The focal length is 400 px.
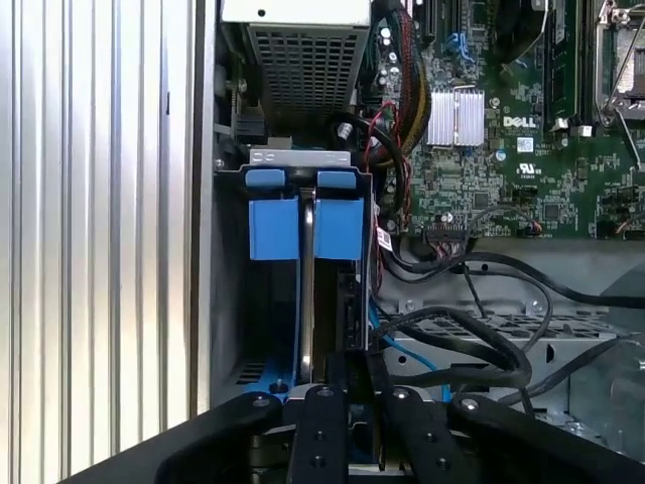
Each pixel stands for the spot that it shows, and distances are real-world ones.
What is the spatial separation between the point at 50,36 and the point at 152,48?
0.08 m

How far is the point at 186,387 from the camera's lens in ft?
1.08

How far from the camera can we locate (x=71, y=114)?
1.065 ft

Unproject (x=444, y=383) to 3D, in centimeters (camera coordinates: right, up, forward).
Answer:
(5.5, -6.4, 18.0)

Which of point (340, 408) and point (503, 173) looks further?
point (503, 173)

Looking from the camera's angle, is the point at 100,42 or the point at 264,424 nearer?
the point at 264,424

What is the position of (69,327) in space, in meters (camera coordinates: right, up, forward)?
(-0.213, -0.069, 0.326)

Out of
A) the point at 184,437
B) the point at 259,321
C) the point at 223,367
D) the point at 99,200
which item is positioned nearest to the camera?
the point at 184,437

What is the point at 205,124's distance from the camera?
16.1 cm

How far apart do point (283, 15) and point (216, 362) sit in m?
0.15

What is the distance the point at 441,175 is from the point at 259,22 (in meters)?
0.19

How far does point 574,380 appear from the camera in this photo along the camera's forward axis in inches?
8.89

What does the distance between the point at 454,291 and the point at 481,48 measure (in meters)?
0.20

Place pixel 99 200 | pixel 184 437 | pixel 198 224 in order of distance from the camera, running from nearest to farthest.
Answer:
1. pixel 184 437
2. pixel 198 224
3. pixel 99 200

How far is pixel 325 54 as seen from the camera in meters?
0.19

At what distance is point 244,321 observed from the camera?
26.5cm

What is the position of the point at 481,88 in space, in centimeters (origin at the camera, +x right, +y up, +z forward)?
(12.4, 12.4, 31.1)

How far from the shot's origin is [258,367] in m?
0.24

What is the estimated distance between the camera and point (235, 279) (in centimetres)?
22.1

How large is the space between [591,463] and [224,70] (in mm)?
185

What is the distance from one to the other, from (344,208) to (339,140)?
12.2cm

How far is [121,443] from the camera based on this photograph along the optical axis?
32.9cm

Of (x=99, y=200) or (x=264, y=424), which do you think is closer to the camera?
(x=264, y=424)
